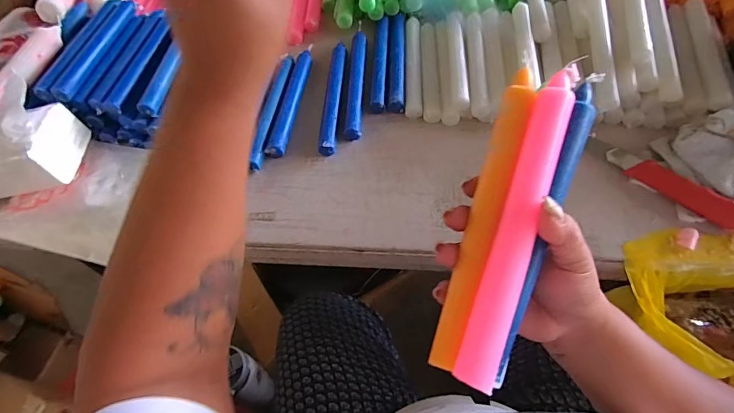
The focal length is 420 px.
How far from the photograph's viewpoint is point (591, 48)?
1.696ft

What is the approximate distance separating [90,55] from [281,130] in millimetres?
289

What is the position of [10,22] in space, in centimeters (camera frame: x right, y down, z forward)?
(-53.9, -27.7, 62.7)

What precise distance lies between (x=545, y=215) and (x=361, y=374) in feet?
1.24

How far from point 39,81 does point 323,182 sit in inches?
15.13

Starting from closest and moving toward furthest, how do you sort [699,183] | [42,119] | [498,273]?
[498,273] → [699,183] → [42,119]

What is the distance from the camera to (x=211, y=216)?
0.855ft

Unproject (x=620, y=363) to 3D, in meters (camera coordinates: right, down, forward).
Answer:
(0.174, 0.107, 0.284)

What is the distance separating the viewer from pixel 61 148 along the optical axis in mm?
496

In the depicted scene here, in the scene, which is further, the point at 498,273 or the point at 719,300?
the point at 719,300

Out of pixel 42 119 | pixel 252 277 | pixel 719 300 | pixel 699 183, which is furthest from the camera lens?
pixel 252 277

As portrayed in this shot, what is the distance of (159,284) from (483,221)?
0.665 feet

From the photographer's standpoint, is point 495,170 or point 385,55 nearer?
point 495,170

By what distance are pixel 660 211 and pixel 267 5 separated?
1.454 ft

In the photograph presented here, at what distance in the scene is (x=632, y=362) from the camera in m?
0.28

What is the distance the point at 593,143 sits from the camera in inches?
19.17

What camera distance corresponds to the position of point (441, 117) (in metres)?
0.53

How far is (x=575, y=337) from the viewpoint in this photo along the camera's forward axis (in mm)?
288

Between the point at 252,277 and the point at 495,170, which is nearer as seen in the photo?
the point at 495,170

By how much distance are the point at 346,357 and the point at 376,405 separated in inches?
2.93

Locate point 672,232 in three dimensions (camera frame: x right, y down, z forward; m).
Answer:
(0.312, 0.026, 0.424)

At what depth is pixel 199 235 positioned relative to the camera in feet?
0.84

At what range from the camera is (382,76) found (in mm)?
567
